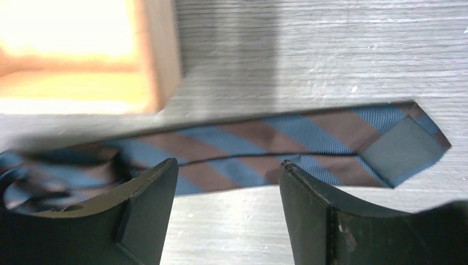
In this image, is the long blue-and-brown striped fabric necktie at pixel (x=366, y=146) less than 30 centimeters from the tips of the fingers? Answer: Yes.
